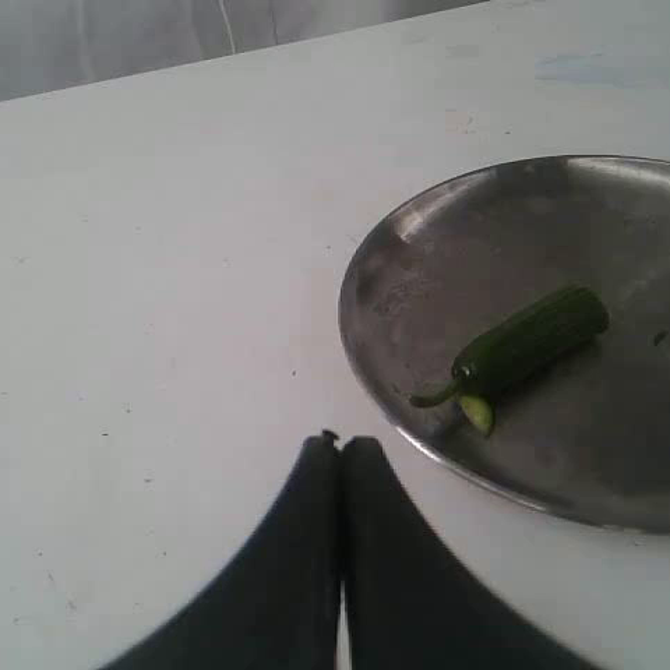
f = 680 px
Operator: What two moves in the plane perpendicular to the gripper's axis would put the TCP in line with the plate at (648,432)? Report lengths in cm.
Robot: The alignment correction needed for the plate at (648,432) in the gripper frame is 12.8 cm to the right and 7.6 cm down.
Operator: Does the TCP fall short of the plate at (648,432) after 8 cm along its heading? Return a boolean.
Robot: true
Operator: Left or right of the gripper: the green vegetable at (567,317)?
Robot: right
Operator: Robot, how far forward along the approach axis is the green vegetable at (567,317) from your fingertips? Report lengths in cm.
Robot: It's 19.0 cm.
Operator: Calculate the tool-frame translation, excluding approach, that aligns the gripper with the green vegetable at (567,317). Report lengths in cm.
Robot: In the gripper frame, pointing the fingers straight at the green vegetable at (567,317) calls for a shift of 10.5 cm to the right and 4.4 cm down.
